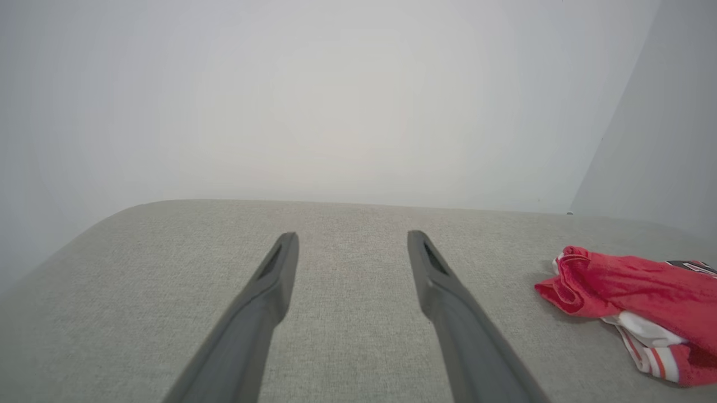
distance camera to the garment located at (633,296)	24 cm
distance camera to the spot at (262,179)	63 cm
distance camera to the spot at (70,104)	52 cm
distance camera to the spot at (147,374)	19 cm
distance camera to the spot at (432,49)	54 cm
